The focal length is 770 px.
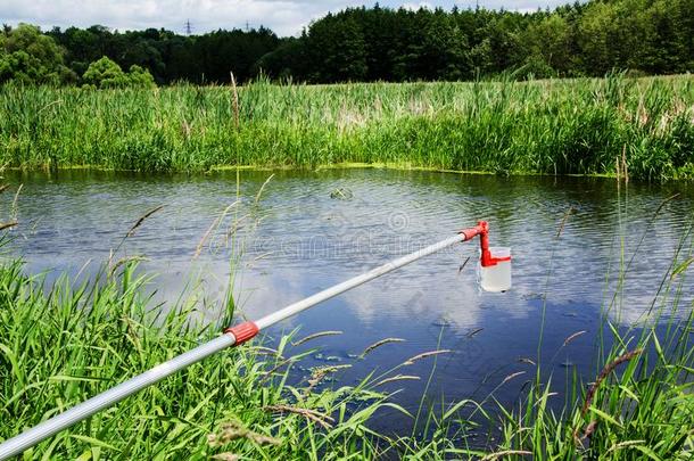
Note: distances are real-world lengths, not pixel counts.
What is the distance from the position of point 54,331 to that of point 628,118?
8.84 m

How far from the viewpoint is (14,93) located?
1320 cm

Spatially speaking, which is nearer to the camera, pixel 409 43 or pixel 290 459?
pixel 290 459

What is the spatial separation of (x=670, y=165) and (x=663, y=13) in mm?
48769

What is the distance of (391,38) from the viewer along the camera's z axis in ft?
221

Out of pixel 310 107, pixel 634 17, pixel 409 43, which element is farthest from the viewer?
pixel 409 43

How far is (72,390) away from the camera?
249 cm

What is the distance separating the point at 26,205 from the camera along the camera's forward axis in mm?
8609

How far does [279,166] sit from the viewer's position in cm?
1209

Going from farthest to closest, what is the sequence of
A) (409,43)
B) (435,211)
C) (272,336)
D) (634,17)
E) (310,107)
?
(409,43)
(634,17)
(310,107)
(435,211)
(272,336)

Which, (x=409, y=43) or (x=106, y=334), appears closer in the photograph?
(x=106, y=334)

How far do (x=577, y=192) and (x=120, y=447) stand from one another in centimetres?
768

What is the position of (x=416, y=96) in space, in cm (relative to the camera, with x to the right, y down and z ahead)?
(123, -236, 1348)

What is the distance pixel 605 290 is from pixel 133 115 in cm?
962

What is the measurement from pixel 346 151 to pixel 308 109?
1.34 m

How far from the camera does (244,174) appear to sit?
37.3 ft

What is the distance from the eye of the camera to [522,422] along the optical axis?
3197 millimetres

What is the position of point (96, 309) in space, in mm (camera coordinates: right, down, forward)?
(-996, 312, 3041)

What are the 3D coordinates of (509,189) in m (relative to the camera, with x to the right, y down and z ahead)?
(2.00, -0.51, 9.46)

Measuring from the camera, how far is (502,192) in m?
9.18

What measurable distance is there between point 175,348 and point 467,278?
2.93m

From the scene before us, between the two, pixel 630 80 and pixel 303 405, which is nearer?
pixel 303 405

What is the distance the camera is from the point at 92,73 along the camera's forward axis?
5078 cm
